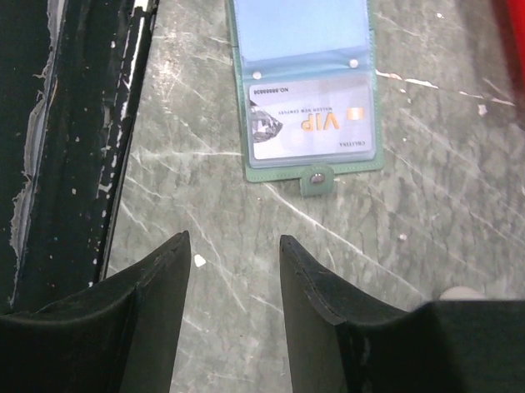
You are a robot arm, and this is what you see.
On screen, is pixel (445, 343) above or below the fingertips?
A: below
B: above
A
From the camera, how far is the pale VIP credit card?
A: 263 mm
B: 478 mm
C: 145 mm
A
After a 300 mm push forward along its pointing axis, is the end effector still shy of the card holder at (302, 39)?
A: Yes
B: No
B
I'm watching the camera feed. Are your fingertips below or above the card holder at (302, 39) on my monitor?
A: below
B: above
A
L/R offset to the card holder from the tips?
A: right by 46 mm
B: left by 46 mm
A
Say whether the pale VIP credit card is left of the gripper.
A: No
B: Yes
A
